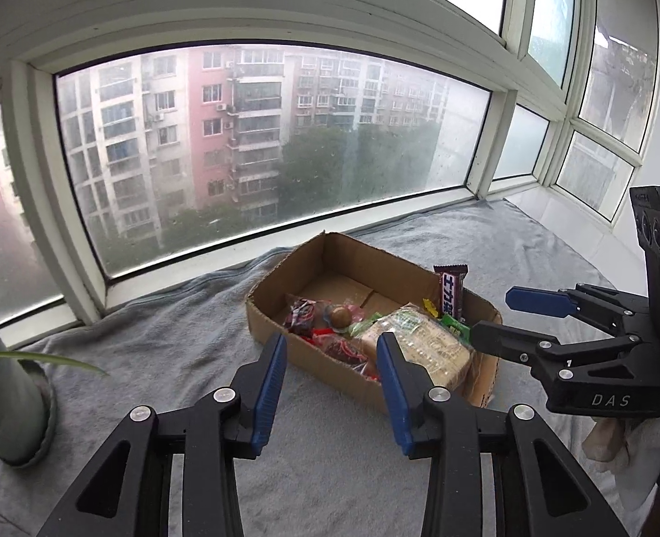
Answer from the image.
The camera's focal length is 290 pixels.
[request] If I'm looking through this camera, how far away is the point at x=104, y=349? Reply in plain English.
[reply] Estimated at 26.4 centimeters.
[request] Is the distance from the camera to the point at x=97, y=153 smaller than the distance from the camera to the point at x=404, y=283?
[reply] yes
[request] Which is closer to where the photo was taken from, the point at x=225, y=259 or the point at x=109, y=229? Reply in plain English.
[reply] The point at x=109, y=229, I think.
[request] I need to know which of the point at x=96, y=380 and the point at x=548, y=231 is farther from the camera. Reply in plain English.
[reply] Probably the point at x=548, y=231.
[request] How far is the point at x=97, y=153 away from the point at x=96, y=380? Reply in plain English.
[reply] Just about 25.6 centimeters.
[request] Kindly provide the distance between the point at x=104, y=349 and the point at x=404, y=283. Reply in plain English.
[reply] roughly 39.4 centimeters
